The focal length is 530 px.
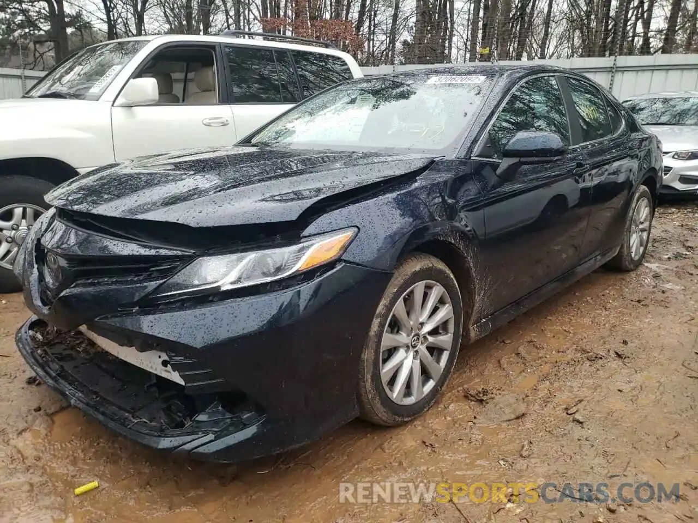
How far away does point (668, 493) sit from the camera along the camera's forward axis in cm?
197

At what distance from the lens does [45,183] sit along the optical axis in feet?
12.3

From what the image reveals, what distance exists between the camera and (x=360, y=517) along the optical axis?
1861mm

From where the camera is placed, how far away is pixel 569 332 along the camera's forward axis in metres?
3.39

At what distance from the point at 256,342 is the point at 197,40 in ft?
12.5

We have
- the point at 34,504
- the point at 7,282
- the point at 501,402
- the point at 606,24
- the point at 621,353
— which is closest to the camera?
the point at 34,504

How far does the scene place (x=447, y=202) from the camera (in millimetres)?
2342

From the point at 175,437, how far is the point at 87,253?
28.2 inches

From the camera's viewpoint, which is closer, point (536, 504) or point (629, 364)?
point (536, 504)

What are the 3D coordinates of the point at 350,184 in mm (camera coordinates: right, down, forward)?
(5, -295, 2047)

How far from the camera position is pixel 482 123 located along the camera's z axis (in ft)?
8.82

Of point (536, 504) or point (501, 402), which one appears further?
point (501, 402)

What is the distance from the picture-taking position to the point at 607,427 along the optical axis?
237 centimetres

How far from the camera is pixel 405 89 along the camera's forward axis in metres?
3.14

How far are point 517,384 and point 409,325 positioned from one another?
2.90ft

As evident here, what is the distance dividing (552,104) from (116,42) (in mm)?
3632

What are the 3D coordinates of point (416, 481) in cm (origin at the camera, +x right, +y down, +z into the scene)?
(26, 84, 203)

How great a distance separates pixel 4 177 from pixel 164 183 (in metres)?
2.19

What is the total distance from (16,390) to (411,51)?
1557 cm

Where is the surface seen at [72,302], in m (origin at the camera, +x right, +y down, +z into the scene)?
(-0.96, 0.14, 1.84)

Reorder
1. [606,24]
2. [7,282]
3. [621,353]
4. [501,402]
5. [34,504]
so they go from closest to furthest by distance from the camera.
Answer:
[34,504] → [501,402] → [621,353] → [7,282] → [606,24]

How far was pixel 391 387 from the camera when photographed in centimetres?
222

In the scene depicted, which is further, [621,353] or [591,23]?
[591,23]
